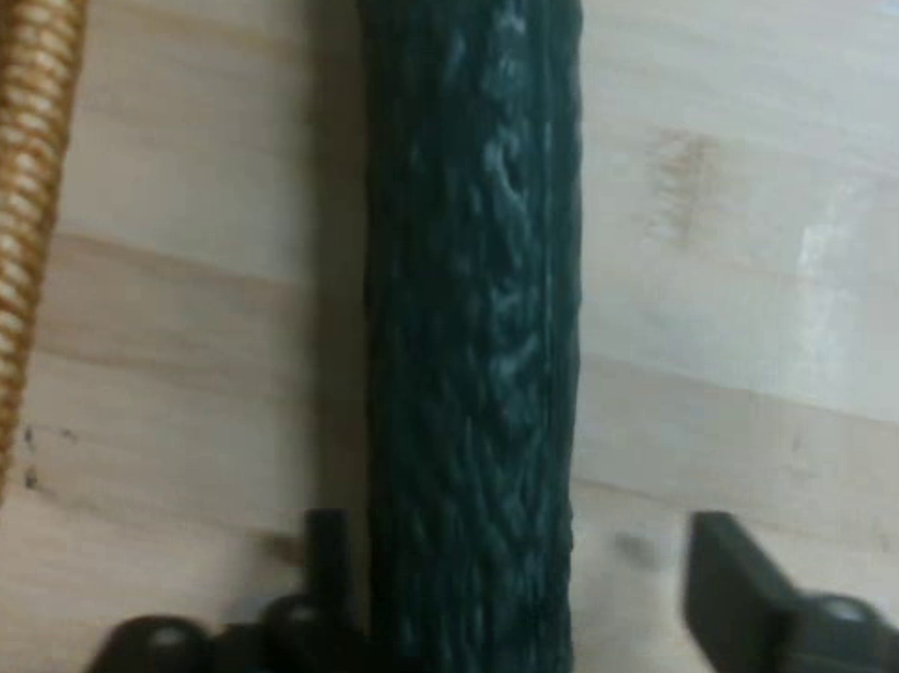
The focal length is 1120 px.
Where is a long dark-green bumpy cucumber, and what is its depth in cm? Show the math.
Pixel: (469, 286)
Opposite edges: (367, 326), (577, 321)
Size in the image = sqrt((577 - 367)^2 + (326 - 321)^2) = 210 px
Actual size ≈ 3.6 cm
Distance = focal length * actual size / size in the image = 1120 * 3.6 / 210 = 19.2 cm
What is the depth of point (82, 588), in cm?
21.5
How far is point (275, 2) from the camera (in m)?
0.229
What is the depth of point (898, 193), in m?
0.228
